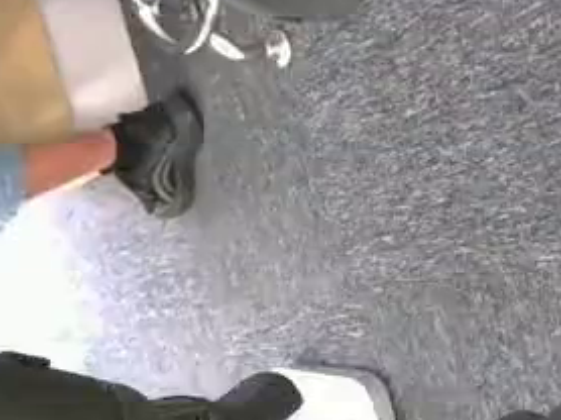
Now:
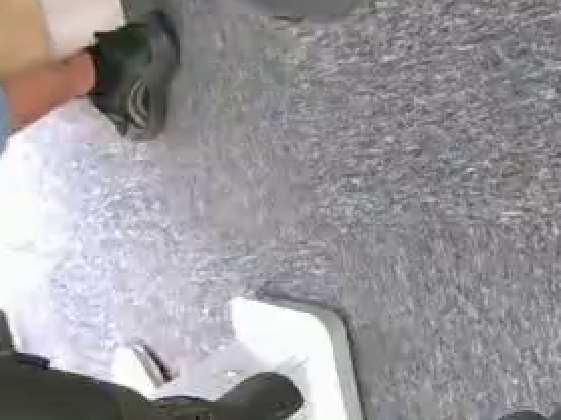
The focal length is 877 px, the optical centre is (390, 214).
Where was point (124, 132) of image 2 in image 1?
[151, 209]
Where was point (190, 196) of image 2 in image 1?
[223, 270]
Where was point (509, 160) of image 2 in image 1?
[542, 203]
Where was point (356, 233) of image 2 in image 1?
[390, 291]
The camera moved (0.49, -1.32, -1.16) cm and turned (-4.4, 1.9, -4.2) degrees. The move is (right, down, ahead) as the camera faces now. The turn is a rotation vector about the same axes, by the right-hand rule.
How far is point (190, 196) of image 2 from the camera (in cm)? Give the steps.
Same point in image 1: (223, 270)
Lens distortion: small
With the camera's turn undone = (223, 270) rotated by (4.4, -1.9, 4.2) degrees = (192, 189)
Parallax in y = 189 − 196 = -7 px, too small to triangulate
Depth ≈ 145.9 cm
